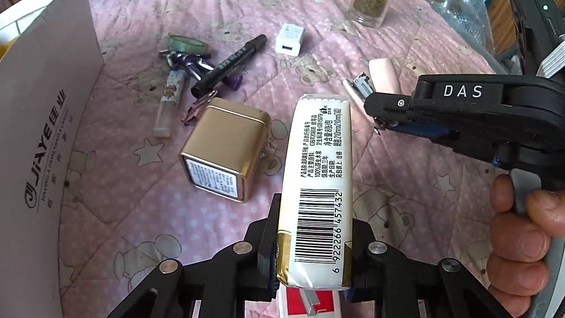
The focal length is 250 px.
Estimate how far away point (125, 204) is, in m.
0.141
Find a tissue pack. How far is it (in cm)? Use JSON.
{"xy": [318, 176], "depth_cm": 8.2}
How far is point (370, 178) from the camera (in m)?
0.204
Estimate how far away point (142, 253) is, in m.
0.125
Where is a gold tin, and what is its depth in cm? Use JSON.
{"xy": [225, 148], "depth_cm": 14.2}
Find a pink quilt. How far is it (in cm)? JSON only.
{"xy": [123, 184], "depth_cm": 14.8}
